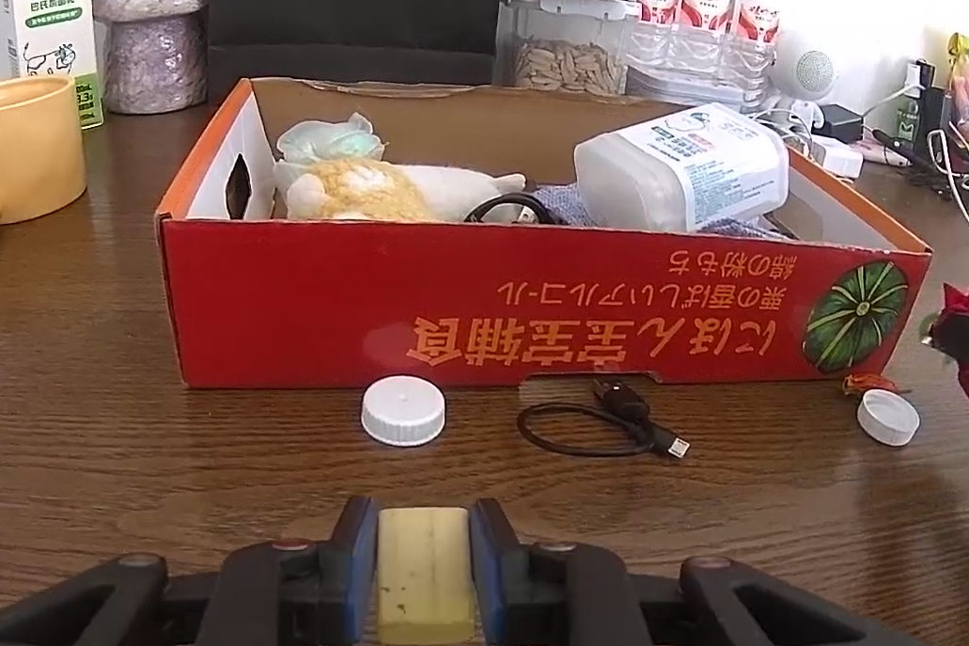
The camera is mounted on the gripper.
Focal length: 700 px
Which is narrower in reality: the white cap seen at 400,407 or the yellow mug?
the white cap
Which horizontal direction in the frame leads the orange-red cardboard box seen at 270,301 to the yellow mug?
left
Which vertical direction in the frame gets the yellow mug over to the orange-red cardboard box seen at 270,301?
down
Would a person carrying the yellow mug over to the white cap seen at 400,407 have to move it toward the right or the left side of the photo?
right
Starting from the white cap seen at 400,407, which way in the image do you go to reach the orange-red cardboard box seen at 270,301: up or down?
up
